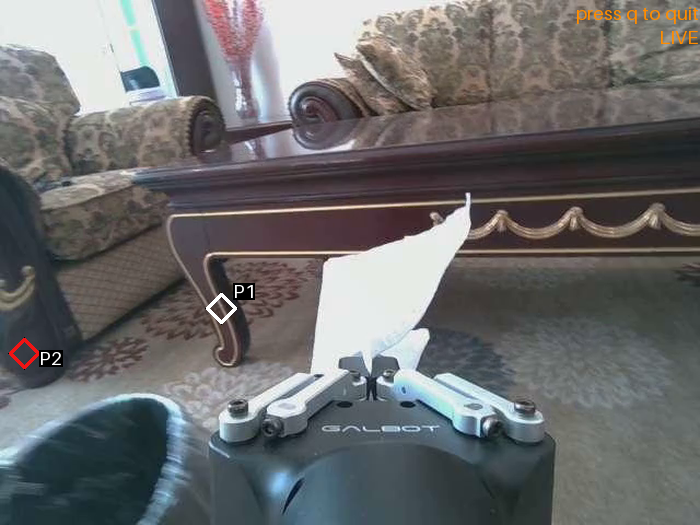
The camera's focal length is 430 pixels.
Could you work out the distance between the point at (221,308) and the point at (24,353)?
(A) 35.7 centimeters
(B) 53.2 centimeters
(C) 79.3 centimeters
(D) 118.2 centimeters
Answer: B
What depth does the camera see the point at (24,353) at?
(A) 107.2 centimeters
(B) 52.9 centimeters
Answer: A
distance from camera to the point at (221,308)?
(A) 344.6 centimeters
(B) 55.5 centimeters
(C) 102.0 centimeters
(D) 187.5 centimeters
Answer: C
